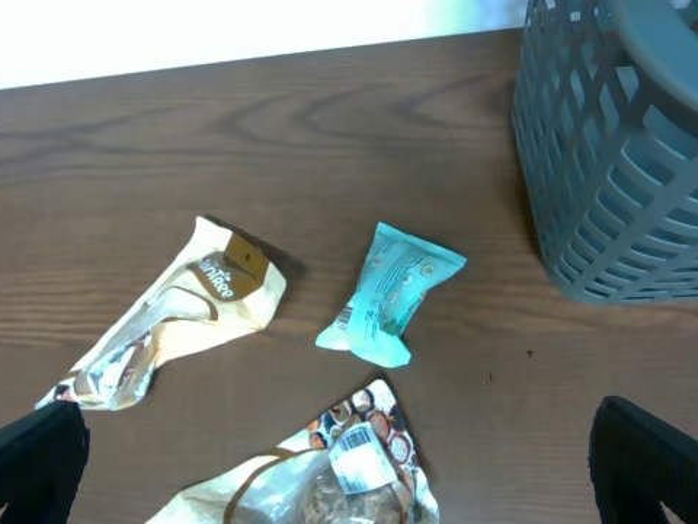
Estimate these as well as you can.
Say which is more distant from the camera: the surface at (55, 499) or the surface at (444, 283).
The surface at (444, 283).
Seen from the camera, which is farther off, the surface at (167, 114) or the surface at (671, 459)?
The surface at (167, 114).
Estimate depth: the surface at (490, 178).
46.9 centimetres.
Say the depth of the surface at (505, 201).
45.8 centimetres.
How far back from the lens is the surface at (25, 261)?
47.0 centimetres.
